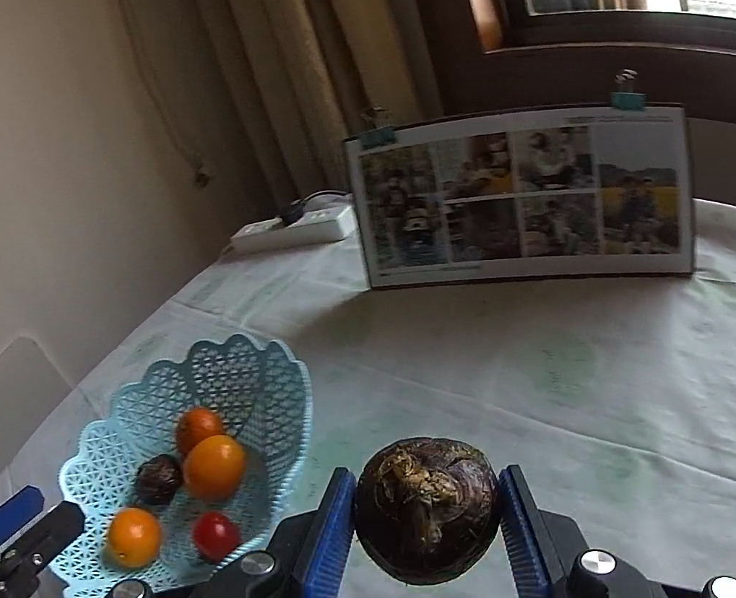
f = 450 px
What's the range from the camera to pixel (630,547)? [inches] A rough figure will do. Roughly 6 inches.
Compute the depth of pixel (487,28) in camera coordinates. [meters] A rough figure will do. Depth: 0.69 meters.
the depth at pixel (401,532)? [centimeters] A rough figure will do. Looks like 9 centimeters.
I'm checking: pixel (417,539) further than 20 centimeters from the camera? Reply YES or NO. NO
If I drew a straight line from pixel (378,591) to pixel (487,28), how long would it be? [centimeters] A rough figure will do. Close to 85 centimeters.
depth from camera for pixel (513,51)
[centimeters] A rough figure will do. Around 66 centimeters.
